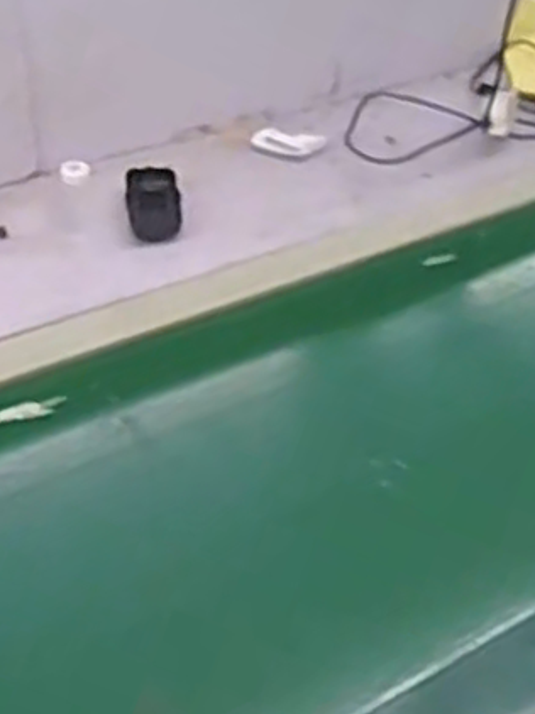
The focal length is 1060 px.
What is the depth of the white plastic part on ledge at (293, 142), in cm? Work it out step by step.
Edge pixels: (249, 140), (324, 149)
Actual size ≈ 8.3 cm
Size in the image = √((324 − 249)² + (149 − 140)²) = 76 px
Distance = focal length × actual size / size in the image = 1060 × 8.3 / 76 = 115.8 cm
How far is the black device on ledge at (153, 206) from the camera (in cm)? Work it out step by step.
Edge pixels: (153, 166), (153, 246)
Actual size ≈ 7.9 cm
Size in the image = 246 − 166 = 80 px
Distance = focal length × actual size / size in the image = 1060 × 7.9 / 80 = 104.7 cm
